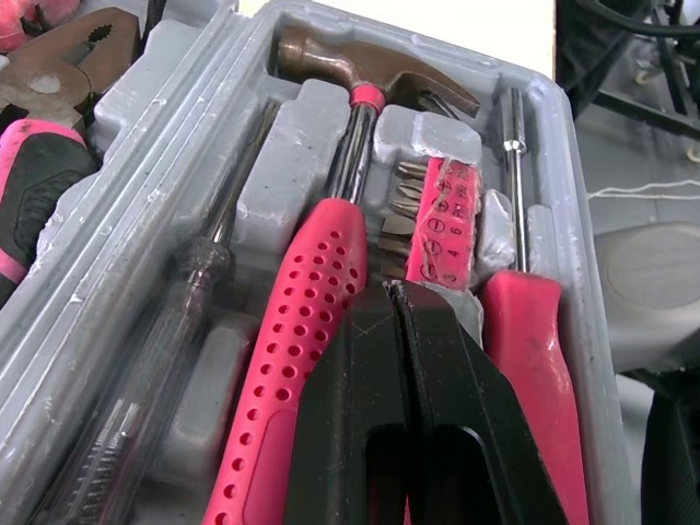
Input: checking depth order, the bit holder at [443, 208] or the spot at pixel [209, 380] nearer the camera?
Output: spot at pixel [209, 380]
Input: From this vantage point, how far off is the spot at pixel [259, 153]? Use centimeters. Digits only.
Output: 12.0
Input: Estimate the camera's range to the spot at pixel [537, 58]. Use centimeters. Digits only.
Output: 20.0
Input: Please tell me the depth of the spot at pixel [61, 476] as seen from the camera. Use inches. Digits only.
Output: 2.9
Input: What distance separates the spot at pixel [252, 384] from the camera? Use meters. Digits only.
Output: 0.085
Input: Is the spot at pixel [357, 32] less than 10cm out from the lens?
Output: no
